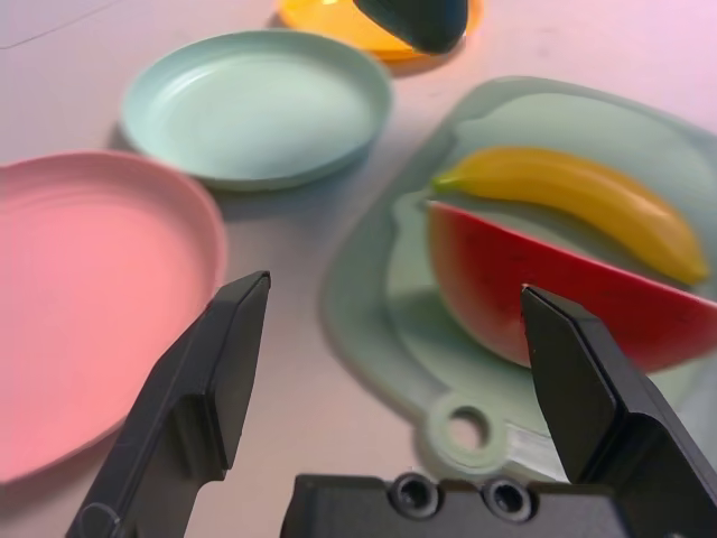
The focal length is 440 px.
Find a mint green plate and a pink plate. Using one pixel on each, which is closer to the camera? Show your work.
Mint green plate: pixel (264, 109), depth: about 35.2 cm
Pink plate: pixel (113, 243), depth: about 27.1 cm
Depths: 27.1 < 35.2
Answer: pink plate
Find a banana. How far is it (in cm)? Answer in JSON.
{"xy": [549, 178], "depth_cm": 26.9}
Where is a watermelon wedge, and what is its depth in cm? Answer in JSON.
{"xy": [663, 325], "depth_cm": 16.7}
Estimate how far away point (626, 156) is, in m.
0.33
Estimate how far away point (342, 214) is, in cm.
28.9
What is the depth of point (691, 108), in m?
0.37
